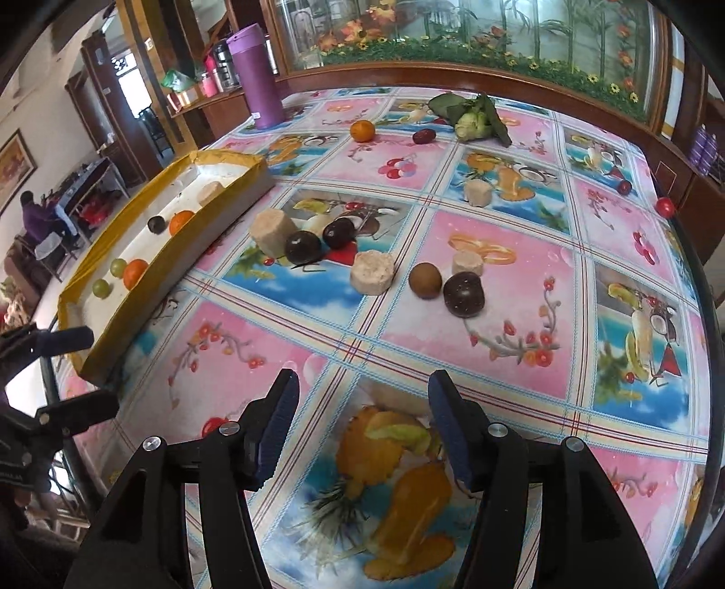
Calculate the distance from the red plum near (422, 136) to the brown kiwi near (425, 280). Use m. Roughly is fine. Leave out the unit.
0.23

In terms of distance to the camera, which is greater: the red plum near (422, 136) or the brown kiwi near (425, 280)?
red plum

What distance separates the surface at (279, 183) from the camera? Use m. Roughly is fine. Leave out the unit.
0.28

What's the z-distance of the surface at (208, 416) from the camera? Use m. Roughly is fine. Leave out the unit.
0.15

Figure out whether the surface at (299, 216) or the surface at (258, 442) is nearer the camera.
surface at (258, 442)

